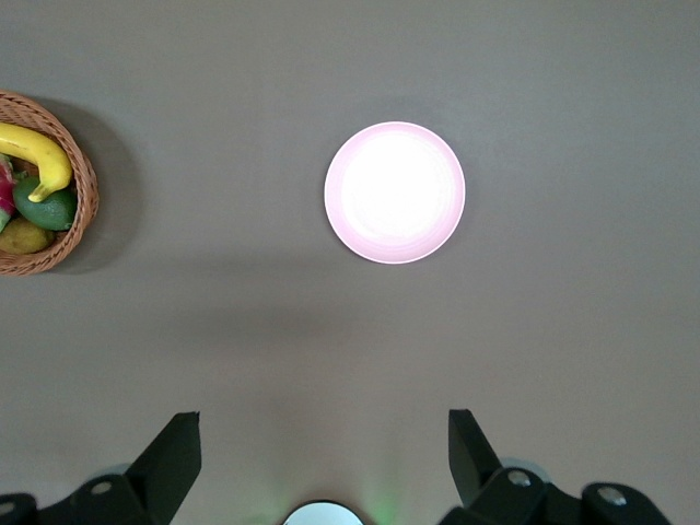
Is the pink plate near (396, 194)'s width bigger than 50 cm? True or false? False
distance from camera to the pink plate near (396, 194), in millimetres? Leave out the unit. 610
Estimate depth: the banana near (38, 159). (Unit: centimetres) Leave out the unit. 55.4
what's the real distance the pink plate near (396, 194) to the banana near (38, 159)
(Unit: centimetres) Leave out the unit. 48.3
